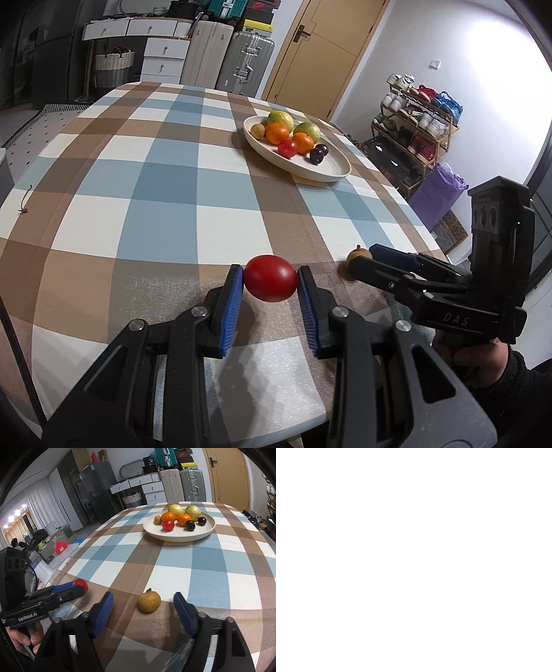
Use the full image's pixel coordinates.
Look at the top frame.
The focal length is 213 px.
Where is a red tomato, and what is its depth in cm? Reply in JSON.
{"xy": [271, 283], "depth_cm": 11.4}
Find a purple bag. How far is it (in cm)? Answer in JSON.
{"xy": [439, 193], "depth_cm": 107.5}
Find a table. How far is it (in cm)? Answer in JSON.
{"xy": [155, 193], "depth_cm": 18.6}
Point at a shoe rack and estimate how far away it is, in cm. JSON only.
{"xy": [414, 135], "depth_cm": 129.1}
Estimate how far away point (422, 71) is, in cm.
127.6
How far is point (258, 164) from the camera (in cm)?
29.2
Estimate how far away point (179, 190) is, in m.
0.202
